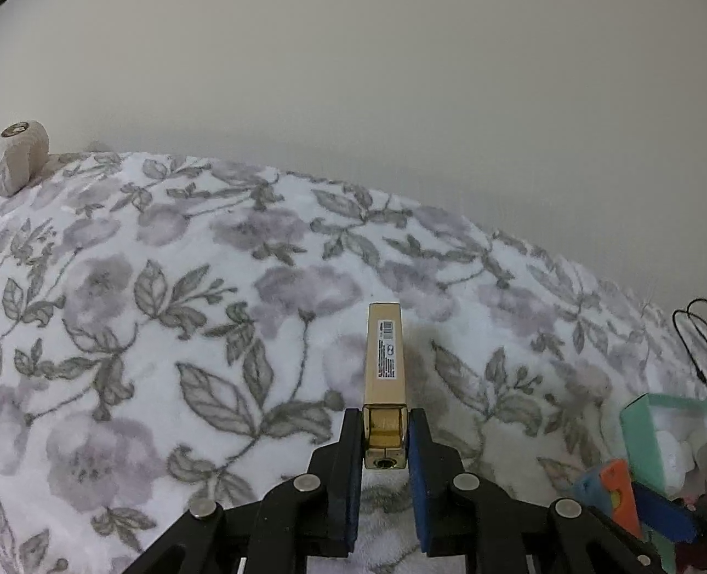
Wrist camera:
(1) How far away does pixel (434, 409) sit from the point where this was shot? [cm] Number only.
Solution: 16.9
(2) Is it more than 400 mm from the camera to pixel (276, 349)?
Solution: No.
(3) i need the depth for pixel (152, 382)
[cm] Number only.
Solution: 15.1
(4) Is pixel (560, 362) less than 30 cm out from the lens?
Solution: Yes.
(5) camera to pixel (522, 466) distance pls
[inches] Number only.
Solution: 5.9
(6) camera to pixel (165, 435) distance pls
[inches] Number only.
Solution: 5.3
